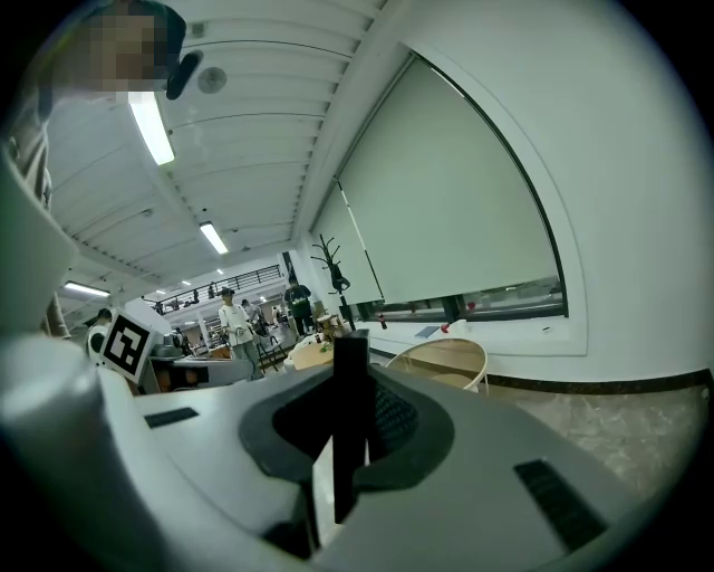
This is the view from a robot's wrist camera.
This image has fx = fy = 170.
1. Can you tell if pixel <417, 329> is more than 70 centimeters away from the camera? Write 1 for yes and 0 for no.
1
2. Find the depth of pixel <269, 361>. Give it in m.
3.05 meters
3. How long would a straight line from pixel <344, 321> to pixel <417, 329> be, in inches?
83 inches
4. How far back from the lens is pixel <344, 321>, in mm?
3531 millimeters
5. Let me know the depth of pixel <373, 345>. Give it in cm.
233 centimeters
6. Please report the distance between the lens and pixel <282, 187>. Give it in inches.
94 inches
